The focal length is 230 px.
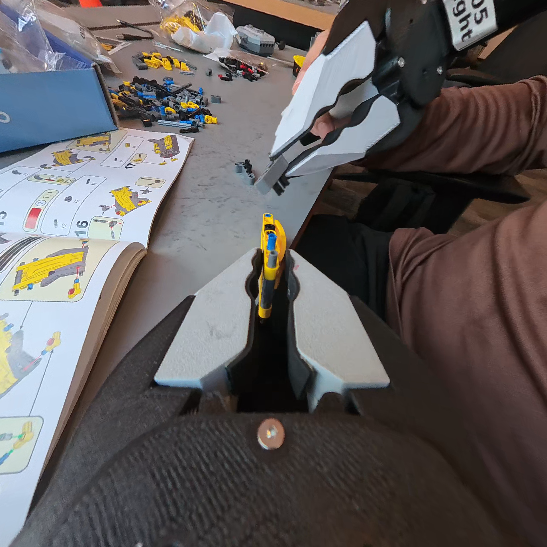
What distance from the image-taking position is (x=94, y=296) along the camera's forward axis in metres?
0.119

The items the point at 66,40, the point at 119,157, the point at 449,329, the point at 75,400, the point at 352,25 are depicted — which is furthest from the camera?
the point at 66,40

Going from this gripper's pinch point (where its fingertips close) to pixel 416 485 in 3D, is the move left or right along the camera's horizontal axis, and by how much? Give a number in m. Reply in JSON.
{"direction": "right", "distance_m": 0.027}

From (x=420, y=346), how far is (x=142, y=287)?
24.3 centimetres

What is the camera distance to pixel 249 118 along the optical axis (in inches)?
13.28

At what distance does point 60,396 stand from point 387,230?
0.965 meters

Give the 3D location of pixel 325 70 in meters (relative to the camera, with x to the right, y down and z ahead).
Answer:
(0.031, -0.120, 0.136)

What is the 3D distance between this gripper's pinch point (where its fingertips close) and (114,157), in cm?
20.3

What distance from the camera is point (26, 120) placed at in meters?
0.205

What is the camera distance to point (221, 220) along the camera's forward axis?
0.667 feet

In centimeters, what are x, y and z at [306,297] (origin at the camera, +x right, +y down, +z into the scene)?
(1.4, 1.0, 9.4)

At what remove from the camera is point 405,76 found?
0.520 feet

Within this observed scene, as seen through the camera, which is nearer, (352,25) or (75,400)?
(75,400)

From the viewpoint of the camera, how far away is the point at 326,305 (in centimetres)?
9.0

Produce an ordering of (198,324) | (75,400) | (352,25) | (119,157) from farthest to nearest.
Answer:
1. (119,157)
2. (352,25)
3. (75,400)
4. (198,324)

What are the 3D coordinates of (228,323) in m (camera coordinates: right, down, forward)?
(-0.016, 0.018, 0.082)

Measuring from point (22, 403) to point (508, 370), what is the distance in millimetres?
279

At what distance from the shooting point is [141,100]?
30.2 cm

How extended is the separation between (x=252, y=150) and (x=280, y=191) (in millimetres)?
178

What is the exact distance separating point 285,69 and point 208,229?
0.541 m

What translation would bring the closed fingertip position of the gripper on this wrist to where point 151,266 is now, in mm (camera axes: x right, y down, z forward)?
(-87, 10, 13)

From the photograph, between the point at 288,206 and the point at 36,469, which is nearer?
the point at 36,469

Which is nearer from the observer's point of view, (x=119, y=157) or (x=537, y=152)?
(x=119, y=157)

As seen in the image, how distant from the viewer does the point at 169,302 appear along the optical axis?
15.1 centimetres

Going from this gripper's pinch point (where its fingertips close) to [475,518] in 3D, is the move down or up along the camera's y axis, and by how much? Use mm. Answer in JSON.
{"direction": "down", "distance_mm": 58}

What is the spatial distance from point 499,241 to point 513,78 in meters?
1.212

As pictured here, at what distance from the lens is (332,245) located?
31.3 cm
